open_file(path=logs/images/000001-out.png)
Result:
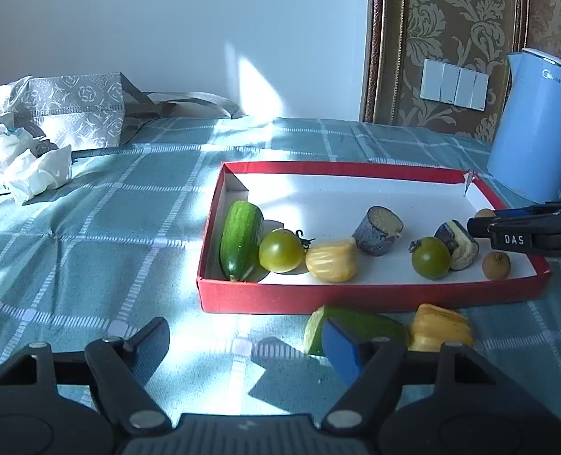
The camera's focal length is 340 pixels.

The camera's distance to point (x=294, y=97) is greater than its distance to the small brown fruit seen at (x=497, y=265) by 48.1 cm.
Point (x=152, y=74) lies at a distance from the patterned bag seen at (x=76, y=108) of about 31.2 cm.
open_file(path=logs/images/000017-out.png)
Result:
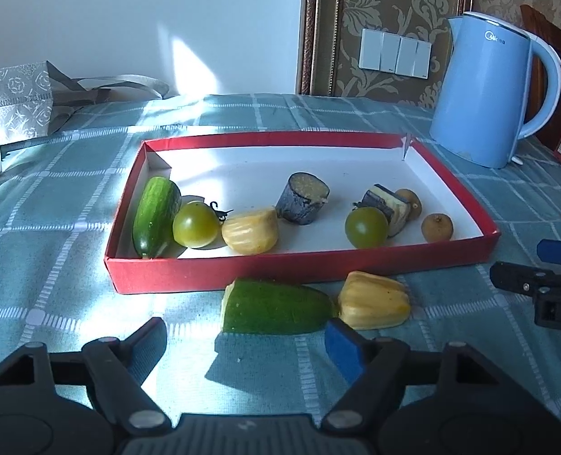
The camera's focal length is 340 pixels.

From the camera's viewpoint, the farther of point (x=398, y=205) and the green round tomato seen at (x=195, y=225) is point (x=398, y=205).
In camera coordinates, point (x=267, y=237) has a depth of 23.7 cm.
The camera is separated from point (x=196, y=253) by 24.6 cm.
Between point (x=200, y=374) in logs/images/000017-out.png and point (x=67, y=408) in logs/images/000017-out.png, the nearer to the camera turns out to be point (x=67, y=408) in logs/images/000017-out.png.
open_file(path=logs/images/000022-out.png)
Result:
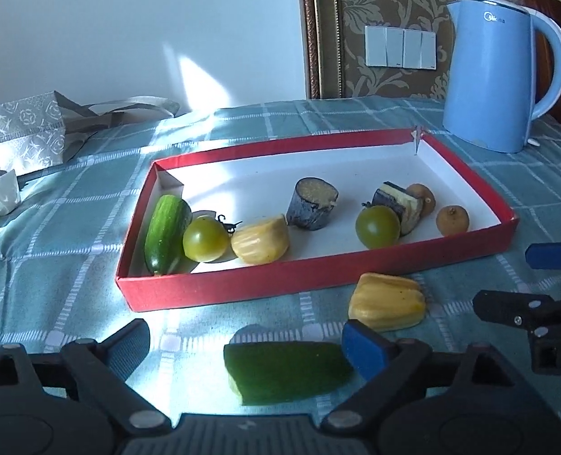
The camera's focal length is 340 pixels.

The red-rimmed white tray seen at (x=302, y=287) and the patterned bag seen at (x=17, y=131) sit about 50.1 cm from each other.
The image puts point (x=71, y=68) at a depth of 61.2 cm.
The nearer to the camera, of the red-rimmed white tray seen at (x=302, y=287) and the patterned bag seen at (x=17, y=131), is the red-rimmed white tray.
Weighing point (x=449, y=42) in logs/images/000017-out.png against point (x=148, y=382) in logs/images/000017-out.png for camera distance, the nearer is point (x=148, y=382) in logs/images/000017-out.png.
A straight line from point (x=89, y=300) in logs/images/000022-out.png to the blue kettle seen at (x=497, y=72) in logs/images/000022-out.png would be 56.3 cm long.
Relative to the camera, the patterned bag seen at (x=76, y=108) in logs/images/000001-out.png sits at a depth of 43.6 cm.
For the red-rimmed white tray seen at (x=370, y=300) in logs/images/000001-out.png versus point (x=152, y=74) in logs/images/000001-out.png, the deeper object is point (x=152, y=74) in logs/images/000001-out.png.
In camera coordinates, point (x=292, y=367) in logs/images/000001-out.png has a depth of 20.5 cm.
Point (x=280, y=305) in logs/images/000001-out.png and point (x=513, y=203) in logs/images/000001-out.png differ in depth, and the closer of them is point (x=280, y=305) in logs/images/000001-out.png.
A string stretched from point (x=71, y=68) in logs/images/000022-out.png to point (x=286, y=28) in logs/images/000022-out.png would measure 50.3 cm.
